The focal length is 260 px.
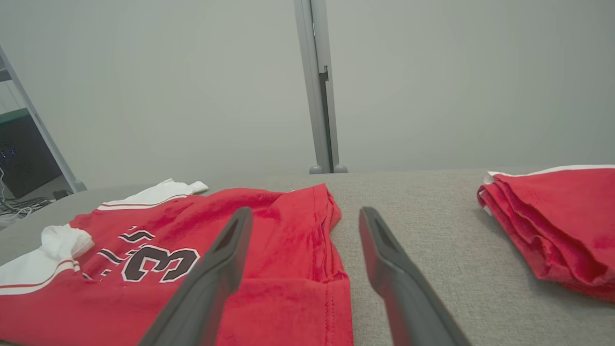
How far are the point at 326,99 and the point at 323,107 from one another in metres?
0.02

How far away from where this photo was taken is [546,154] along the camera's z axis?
0.63 meters

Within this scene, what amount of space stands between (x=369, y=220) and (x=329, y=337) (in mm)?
109

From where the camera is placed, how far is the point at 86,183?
99.7 cm

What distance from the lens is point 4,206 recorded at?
4.541 ft

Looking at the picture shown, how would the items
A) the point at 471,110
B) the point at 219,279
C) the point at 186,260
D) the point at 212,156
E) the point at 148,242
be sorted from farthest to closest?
the point at 212,156, the point at 471,110, the point at 148,242, the point at 186,260, the point at 219,279

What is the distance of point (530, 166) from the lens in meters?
0.65

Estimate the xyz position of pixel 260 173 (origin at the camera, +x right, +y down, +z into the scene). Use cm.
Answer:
(-14.5, 0.1, 80.5)

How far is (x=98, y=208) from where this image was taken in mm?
399

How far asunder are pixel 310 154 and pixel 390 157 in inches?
8.51

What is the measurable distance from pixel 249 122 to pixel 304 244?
563 mm

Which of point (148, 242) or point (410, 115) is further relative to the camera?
point (410, 115)

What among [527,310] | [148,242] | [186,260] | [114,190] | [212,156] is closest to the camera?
[527,310]

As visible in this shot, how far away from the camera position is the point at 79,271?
248 mm

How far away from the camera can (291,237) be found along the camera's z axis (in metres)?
0.27

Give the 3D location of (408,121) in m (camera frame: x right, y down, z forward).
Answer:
(0.248, -0.125, 0.667)

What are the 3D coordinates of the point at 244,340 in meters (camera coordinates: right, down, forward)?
(-0.043, 0.112, 0.168)

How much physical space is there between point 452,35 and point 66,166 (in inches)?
51.95

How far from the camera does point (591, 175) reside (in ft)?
0.81

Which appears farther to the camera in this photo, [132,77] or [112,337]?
[132,77]

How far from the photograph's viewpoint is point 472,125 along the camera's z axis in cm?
64.3

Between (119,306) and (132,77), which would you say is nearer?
(119,306)

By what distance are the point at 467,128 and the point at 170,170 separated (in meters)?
0.89
